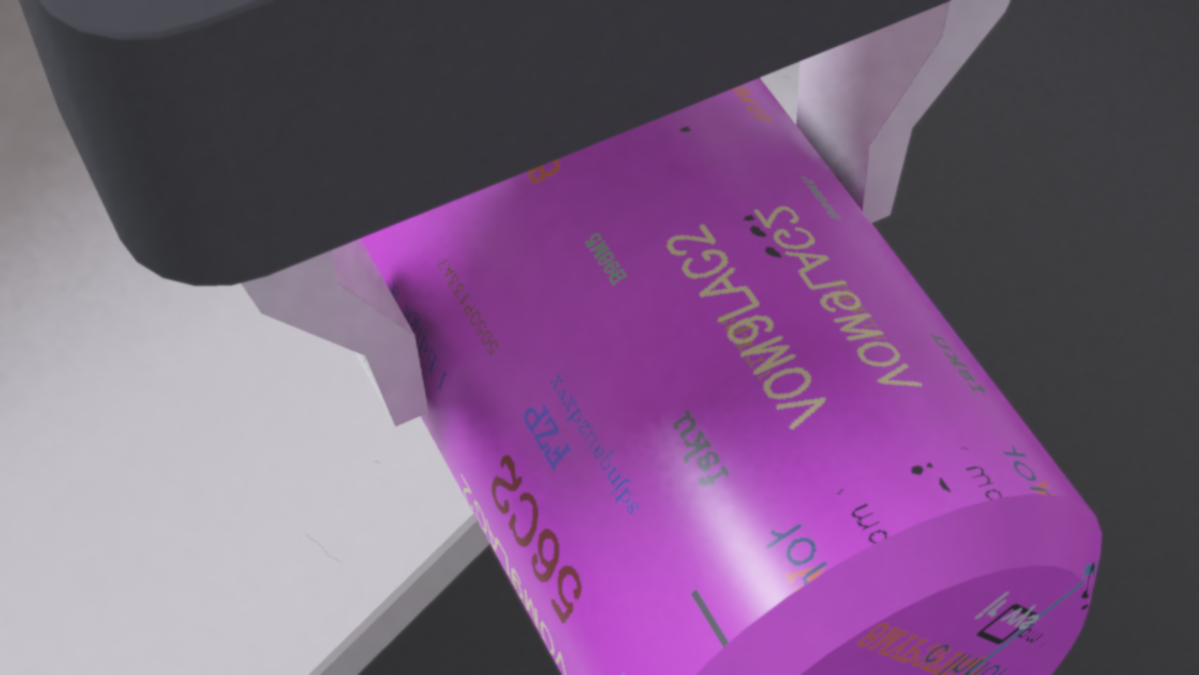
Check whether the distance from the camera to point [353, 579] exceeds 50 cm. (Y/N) Y.
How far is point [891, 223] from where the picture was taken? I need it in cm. 178.7 cm.
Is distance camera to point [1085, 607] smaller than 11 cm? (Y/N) N.
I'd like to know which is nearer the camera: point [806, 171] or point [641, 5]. Point [641, 5].
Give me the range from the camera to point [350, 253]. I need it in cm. 26.8 cm.
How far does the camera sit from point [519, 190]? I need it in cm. 27.1 cm.
